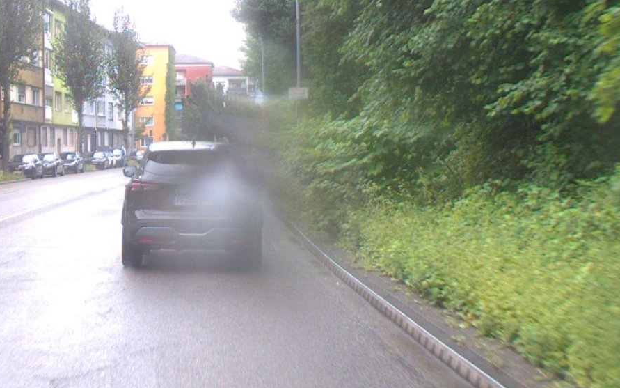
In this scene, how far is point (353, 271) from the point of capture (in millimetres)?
13361

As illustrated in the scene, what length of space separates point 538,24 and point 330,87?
27275 mm

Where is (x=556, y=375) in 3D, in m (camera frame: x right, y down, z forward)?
(1.51, 1.06, 7.18)

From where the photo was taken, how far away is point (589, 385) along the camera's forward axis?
6.88m

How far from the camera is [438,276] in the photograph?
10.6 meters

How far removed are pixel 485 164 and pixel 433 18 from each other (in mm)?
3686

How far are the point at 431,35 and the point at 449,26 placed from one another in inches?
9.6

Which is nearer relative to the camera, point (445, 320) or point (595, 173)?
point (445, 320)

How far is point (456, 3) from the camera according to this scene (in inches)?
569

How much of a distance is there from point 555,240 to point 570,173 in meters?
4.22

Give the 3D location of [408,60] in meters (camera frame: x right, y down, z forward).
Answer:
(1.36, -1.75, 15.63)

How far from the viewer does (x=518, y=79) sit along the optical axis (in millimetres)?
14822

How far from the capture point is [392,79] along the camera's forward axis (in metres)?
18.2

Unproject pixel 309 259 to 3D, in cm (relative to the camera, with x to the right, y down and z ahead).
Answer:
(-2, 88, 1606)

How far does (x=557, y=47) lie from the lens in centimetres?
1359

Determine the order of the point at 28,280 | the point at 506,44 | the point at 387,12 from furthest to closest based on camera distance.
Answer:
the point at 387,12, the point at 506,44, the point at 28,280

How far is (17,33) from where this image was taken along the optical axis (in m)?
58.2

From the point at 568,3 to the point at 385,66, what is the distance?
8.78ft

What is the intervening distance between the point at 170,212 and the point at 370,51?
472cm

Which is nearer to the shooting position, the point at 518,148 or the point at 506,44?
the point at 506,44

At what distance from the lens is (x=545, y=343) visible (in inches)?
302

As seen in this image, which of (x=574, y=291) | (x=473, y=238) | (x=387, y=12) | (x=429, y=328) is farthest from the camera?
(x=387, y=12)
